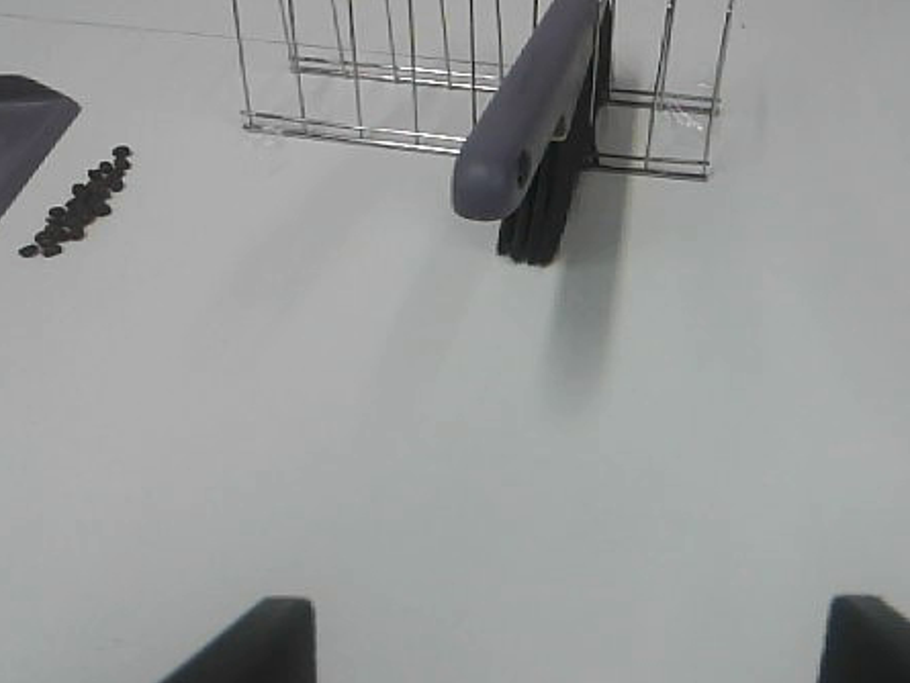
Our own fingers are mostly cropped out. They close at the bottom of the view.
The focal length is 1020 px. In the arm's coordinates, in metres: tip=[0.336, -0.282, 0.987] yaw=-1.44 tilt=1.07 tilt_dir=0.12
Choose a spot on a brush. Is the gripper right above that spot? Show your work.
Brush: at (526, 101)
Going straight down, the gripper lands: below the picture
Error right in the picture ~ -0.008 m
Error up in the picture ~ 0.350 m
Picture right, in the arm's axes = (cos(yaw), sin(yaw)) = (cos(-1.44), sin(-1.44)) = (0.130, -0.991)
Picture up, in the arm's axes = (-sin(yaw), cos(yaw)) = (0.991, 0.130)
Move = error right * picture right + error up * picture up = -0.008 * (0.130, -0.991) + 0.350 * (0.991, 0.130) = (0.346, 0.053) m
New position = tip + move = (0.336, -0.282) + (0.346, 0.053) = (0.682, -0.229) m
Length of the move = sqrt(0.346**2 + 0.053**2) = 0.350 m
Lined up (within 0.02 m)? 0.350 >= 0.02, so no
